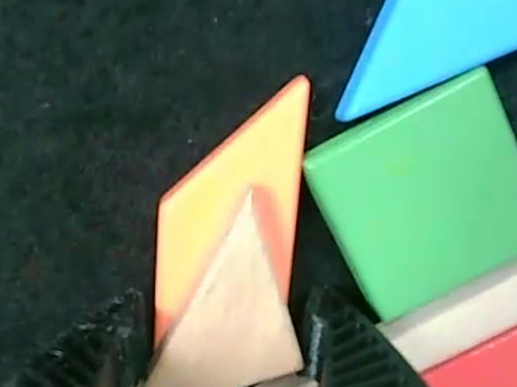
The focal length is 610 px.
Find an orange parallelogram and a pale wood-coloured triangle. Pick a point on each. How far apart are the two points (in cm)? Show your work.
Orange parallelogram: at (233, 166), depth ≈ 10.9 cm
Pale wood-coloured triangle: at (227, 323), depth ≈ 11.1 cm
Offset across the image ≈ 2.8 cm
Depth offset = 11.1 − 10.9 = 0.2 cm
Straight-line distance = √(offset across the image² + depth offset²) = √(2.8² + 0.2²) = 2.8 cm
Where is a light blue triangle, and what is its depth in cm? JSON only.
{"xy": [461, 7], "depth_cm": 10.4}
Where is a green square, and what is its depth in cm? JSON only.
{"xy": [427, 194], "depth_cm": 11.1}
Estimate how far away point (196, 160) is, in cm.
12.3
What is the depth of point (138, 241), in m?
0.127
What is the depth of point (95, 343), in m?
0.111
